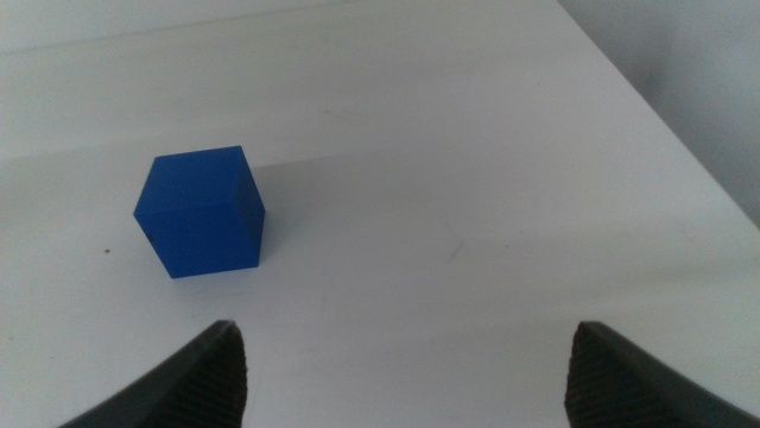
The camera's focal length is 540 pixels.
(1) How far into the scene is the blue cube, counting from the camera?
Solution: ~0.277m
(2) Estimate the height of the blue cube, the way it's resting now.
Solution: ~0.053m
